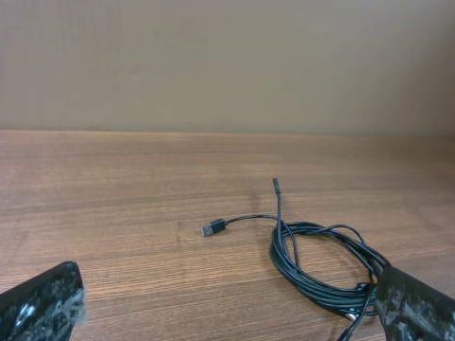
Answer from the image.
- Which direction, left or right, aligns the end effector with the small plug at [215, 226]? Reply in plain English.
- Measured against the claw, the small plug at [215, 226] lies left.
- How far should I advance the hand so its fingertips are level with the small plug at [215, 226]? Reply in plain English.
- Along the gripper's pointing direction, the small plug at [215, 226] lies ahead of the fingertips by 9.1 in.
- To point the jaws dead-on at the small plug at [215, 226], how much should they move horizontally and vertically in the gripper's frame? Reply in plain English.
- To center the small plug at [215, 226] on the tool axis, the gripper moves 0.9 in left and 5.9 in down.
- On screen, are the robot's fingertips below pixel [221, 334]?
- No.
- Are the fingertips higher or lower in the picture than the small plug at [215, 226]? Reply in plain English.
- In the picture, the fingertips appear lower than the small plug at [215, 226].
